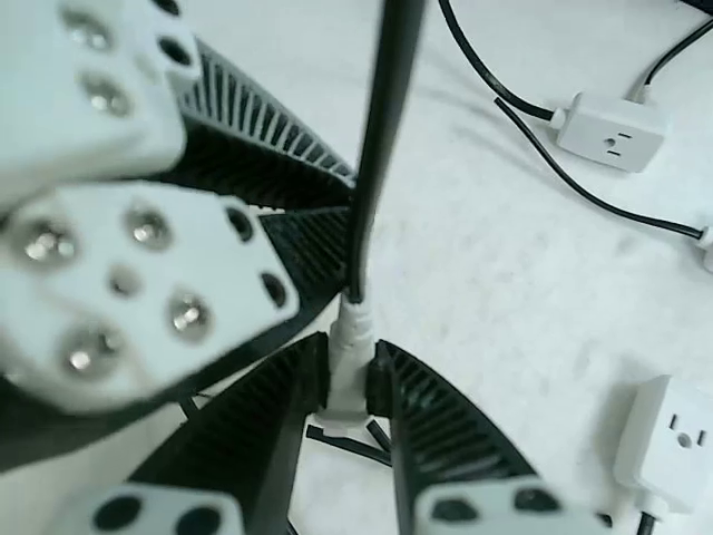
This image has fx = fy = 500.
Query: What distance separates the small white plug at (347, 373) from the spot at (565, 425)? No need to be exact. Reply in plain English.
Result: roughly 151mm
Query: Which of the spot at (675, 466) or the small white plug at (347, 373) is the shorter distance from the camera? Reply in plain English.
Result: The small white plug at (347, 373) is closer to the camera.
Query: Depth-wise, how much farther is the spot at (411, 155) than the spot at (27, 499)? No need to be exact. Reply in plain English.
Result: by 75mm
